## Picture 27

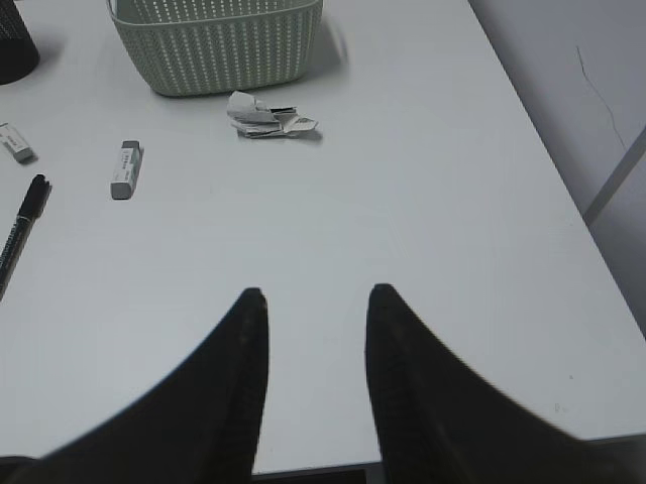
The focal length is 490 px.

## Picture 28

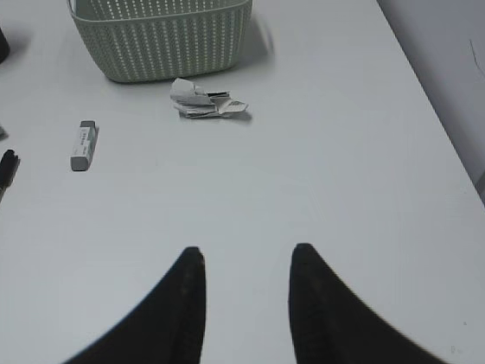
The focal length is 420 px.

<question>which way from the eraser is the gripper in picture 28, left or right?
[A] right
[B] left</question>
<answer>A</answer>
